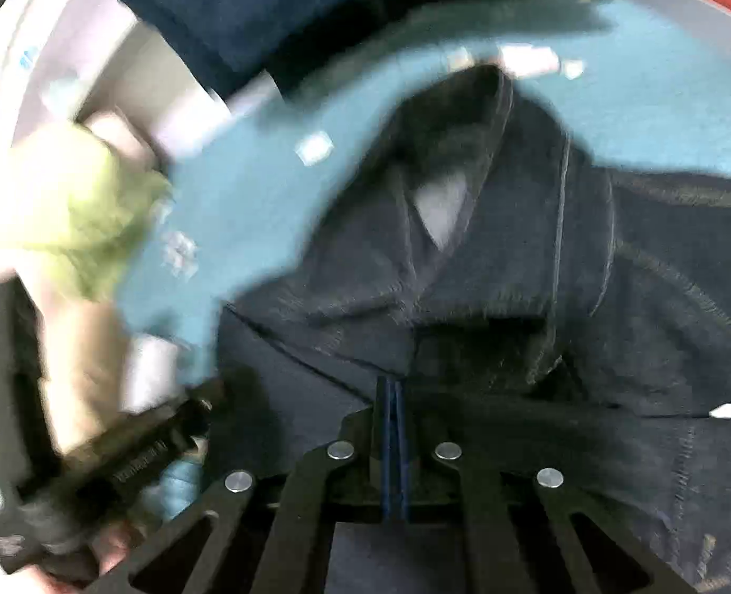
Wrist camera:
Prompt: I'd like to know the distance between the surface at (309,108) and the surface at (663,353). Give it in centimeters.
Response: Just about 53.5 centimeters.

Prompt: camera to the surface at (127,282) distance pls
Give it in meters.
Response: The camera is 0.559 meters from the surface at (127,282).

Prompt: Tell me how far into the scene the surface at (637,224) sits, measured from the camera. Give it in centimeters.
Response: Approximately 12.5 centimeters.

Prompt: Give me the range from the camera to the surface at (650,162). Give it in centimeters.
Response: I'd estimate 14.4 centimeters.

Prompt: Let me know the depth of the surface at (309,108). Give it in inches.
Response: Roughly 18.0 inches from the viewpoint.

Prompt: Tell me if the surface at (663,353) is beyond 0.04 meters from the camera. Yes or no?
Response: yes

